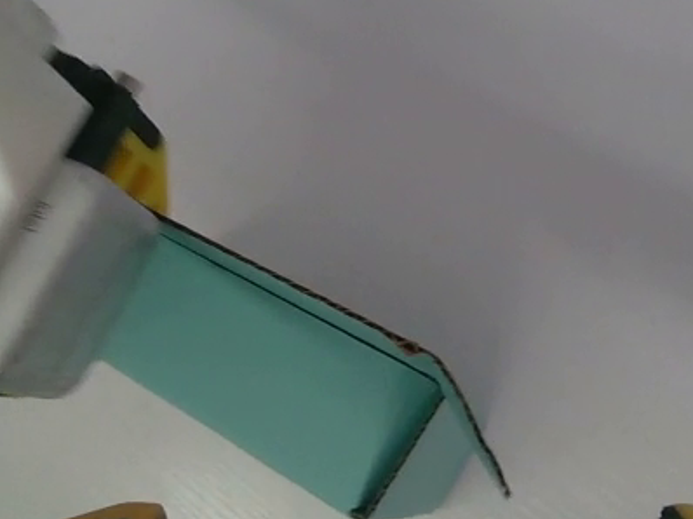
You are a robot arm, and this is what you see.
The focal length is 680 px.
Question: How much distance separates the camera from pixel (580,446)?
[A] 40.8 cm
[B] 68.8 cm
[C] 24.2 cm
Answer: [C]

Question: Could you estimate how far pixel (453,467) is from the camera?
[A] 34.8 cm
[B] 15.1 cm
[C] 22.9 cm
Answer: [C]

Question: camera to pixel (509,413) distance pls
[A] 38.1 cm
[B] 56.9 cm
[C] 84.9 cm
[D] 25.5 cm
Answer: [D]

